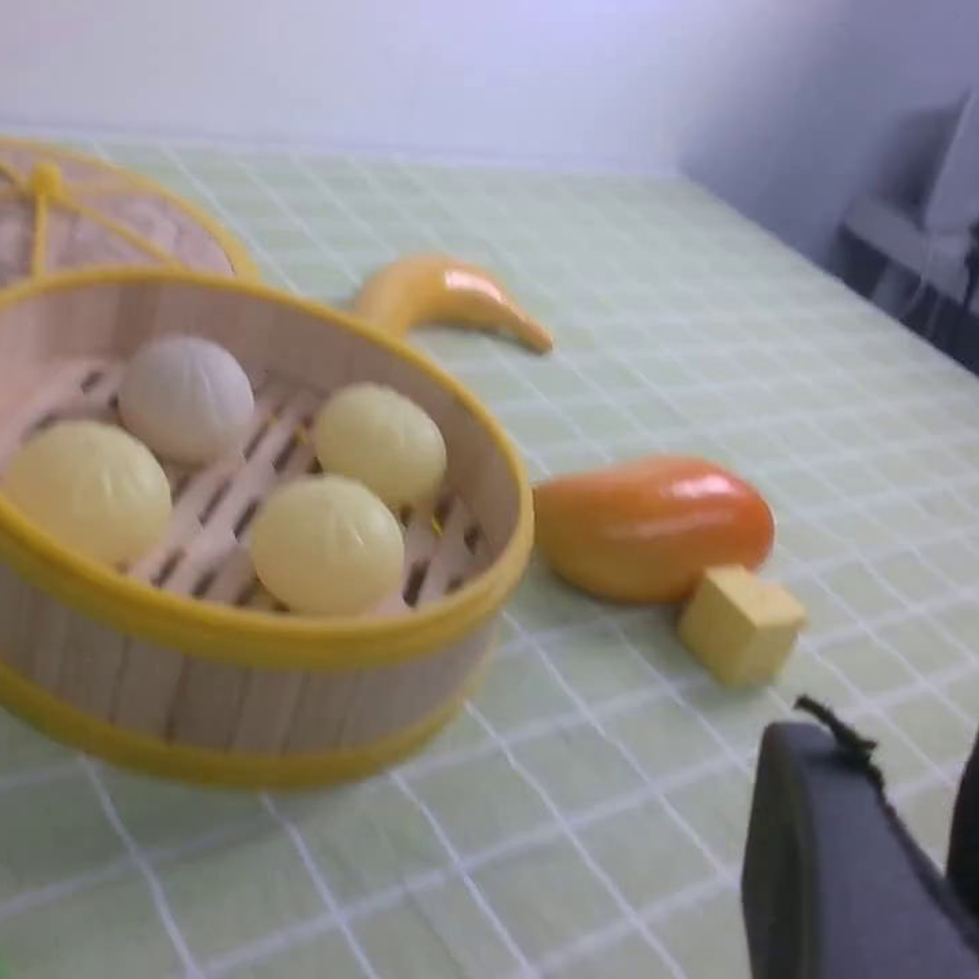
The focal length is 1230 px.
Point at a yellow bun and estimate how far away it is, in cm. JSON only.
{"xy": [84, 480], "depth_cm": 40.4}
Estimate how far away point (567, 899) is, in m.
0.411
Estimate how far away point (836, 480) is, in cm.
75.9
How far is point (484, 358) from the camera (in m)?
0.733
